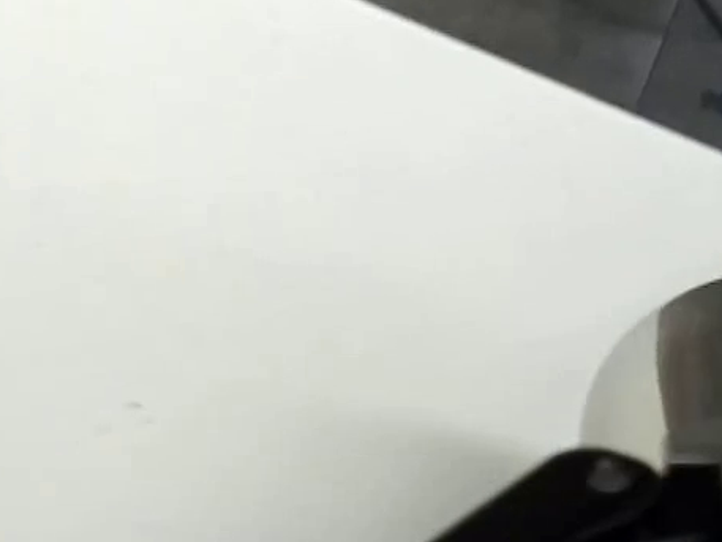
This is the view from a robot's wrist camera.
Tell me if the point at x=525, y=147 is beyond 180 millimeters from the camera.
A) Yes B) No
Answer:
A
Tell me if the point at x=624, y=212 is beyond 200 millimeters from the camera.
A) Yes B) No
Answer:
A
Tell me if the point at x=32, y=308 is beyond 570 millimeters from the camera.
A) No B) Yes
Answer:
A
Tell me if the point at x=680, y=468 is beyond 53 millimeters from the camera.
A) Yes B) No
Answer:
A
